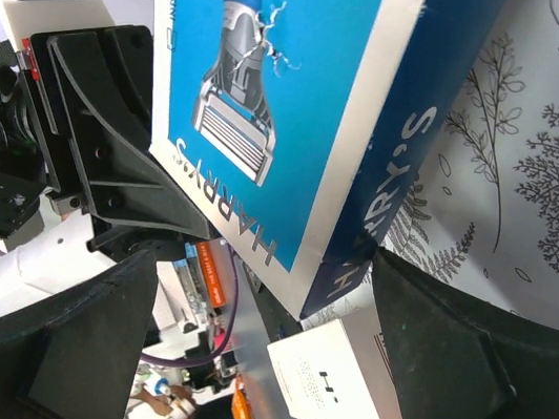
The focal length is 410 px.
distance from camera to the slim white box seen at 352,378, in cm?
approximately 18.6 centimeters
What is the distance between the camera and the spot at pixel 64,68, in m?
approximately 0.196 meters
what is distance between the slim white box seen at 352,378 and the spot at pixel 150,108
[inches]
approximately 6.5 inches
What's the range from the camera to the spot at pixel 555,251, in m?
approximately 0.116 meters
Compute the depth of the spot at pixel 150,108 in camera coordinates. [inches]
approximately 8.5 inches
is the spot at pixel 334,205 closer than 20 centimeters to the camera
yes
